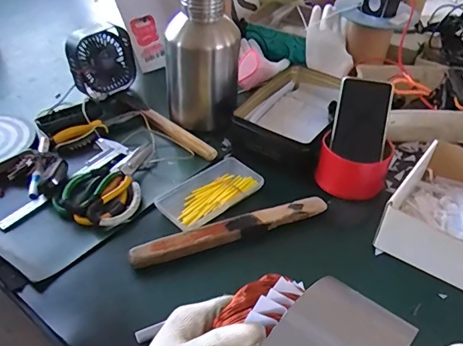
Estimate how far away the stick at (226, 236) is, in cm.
57.2
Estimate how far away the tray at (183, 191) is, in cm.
62.8
